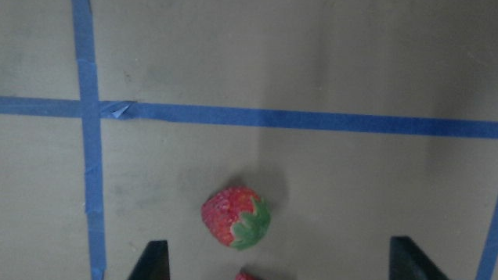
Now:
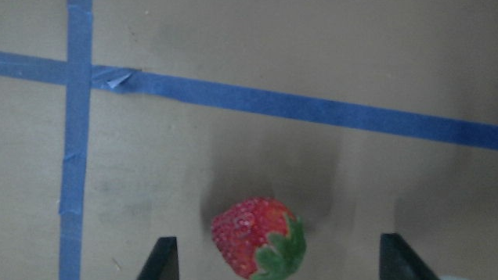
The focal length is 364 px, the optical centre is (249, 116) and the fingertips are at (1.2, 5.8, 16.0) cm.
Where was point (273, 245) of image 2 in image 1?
[244, 221]
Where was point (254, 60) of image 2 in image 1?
[219, 86]
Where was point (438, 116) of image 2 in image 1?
[359, 113]
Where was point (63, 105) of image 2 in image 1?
[80, 133]
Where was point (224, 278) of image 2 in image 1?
[215, 247]
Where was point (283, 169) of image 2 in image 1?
[250, 163]
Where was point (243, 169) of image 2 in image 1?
[221, 166]
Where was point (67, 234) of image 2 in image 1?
[93, 227]
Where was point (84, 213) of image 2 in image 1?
[104, 211]
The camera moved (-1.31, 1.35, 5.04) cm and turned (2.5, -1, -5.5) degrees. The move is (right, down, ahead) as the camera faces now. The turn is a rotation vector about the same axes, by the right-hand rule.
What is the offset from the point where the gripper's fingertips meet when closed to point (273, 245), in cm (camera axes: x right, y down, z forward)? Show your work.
In image 1: (244, 221)
Lens distortion: small
Without the rotation = (244, 221) rotated by (-2.5, 1, 5.5) degrees = (239, 238)
Shift in x = 239 - 273 = -34 px
Pixels from centre = 239 - 249 = -10 px
Depth = (focal length * move right - pixels from centre * move ahead) / shift = (364 * (-1.31) - (-10) * 5.04) / (-34) = (-476.84 - (-50.4)) / (-34) = -426.44 / (-34) = 12.5 cm
Right of the camera = (x - centre x) * depth / focal length = (273 - 249) * 12.5 / 364 = 0.8 cm
Down from the camera = (y - centre y) * depth / focal length = (245 - 116) * 12.5 / 364 = 4.4 cm
Offset = (right, down, depth) - fingertips = (0.8, 4.4, 12.5) - (1.2, 5.8, 16.0) = (-0.4, -1.4, -3.5) cm
Between the fingers? maybe
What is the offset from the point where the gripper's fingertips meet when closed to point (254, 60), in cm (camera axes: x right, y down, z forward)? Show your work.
In image 1: (219, 86)
Lens distortion: small
Without the rotation = (219, 86) rotated by (-2.5, 1, 5.5) degrees = (228, 100)
Shift in y = 100 - 60 = 40 px
Pixels from centre = 100 - 116 = -16 px
Depth = (focal length * move down - pixels from centre * move ahead) / shift = (364 * 1.35 - (-16) * 5.04) / 40 = (491.4 - (-80.64)) / 40 = 572.04 / 40 = 14.3 cm
Right of the camera = (x - centre x) * depth / focal length = (254 - 249) * 14.3 / 364 = 0.2 cm
Down from the camera = (y - centre y) * depth / focal length = (60 - 116) * 14.3 / 364 = -2.2 cm
Offset = (right, down, depth) - fingertips = (0.2, -2.2, 14.3) - (1.2, 5.8, 16.0) = (-1.0, -8.0, -1.7) cm
Between the fingers? no
